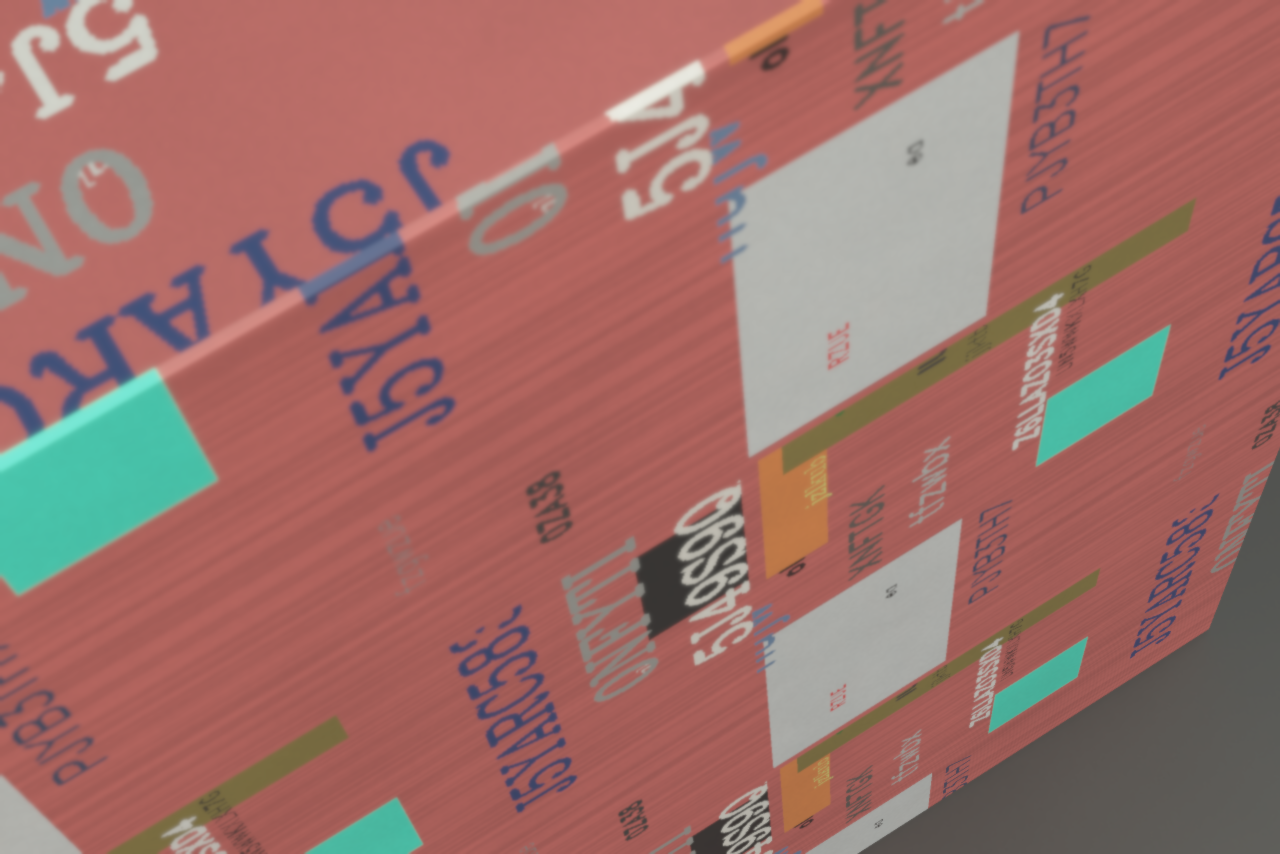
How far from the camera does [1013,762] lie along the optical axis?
0.453 meters

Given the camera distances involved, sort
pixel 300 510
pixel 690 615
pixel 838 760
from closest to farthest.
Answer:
pixel 300 510, pixel 690 615, pixel 838 760

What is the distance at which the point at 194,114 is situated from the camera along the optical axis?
0.656 feet

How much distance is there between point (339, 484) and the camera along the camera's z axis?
221mm

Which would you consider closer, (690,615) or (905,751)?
(690,615)

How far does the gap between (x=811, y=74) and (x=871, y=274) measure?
0.043 m

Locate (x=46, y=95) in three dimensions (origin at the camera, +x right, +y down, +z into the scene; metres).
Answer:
(-0.049, -0.027, 0.202)

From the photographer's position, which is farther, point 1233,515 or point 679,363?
point 1233,515

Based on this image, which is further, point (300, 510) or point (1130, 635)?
point (1130, 635)

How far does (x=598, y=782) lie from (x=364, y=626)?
0.089 m

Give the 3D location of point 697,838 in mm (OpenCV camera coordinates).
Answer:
(9, 64, 379)

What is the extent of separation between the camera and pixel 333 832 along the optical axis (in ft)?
0.951

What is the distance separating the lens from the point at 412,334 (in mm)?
207

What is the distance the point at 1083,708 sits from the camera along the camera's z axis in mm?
455

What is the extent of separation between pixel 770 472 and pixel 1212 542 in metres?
0.158

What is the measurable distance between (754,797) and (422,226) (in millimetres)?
201

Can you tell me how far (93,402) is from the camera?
189 millimetres

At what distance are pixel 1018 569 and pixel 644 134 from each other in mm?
174

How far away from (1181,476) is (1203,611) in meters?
0.085

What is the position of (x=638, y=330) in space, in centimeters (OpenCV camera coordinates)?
(0.0, -0.9, 22.9)

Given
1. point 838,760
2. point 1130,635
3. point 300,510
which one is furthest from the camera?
point 1130,635

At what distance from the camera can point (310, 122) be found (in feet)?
0.652

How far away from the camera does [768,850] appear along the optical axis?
409 mm
